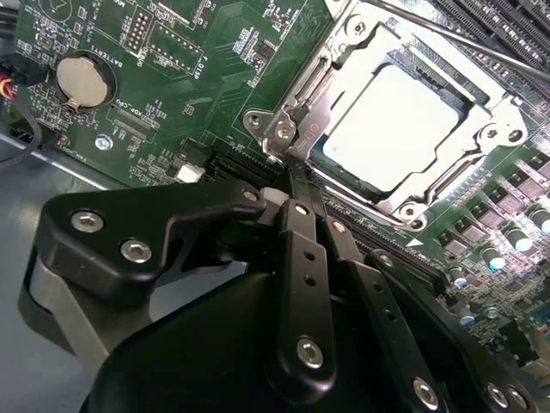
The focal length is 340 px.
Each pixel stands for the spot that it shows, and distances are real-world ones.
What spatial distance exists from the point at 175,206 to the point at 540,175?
5.95 inches

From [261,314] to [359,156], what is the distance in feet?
0.291

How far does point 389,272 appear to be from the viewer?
0.367 ft

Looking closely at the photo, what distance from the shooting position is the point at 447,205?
161mm

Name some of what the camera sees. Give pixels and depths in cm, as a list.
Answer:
- thin locking lever rod (480,46): 12.2 cm
- cpu cover (448,185): 15.0 cm
- coin battery (83,80): 13.3 cm

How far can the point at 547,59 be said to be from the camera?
124 mm

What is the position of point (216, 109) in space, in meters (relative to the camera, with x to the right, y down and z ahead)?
(-0.024, -0.040, 0.143)

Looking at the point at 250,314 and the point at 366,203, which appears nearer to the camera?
the point at 250,314

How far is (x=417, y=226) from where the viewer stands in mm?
169

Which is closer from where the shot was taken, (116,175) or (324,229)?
(324,229)

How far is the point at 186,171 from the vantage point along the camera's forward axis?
0.139 meters

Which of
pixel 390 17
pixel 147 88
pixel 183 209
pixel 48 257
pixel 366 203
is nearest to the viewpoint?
pixel 48 257

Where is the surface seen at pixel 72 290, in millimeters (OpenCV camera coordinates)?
(-39, 17, 66)

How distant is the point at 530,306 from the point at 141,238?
221 millimetres

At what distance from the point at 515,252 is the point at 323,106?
130 millimetres

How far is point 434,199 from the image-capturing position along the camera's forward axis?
15.5 centimetres

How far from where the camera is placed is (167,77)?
13.7cm

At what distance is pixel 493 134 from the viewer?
0.136 metres
